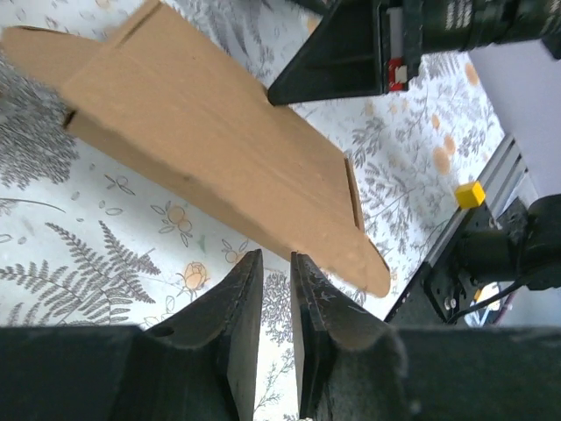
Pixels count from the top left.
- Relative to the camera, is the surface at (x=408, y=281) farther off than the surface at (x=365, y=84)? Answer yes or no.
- Yes
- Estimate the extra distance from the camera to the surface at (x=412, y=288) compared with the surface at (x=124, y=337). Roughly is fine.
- About 15 inches
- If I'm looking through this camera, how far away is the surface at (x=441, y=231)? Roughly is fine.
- About 18 inches
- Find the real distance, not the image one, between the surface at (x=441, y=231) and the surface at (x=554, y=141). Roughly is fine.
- About 13 inches
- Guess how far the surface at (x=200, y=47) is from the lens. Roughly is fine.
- About 9 inches
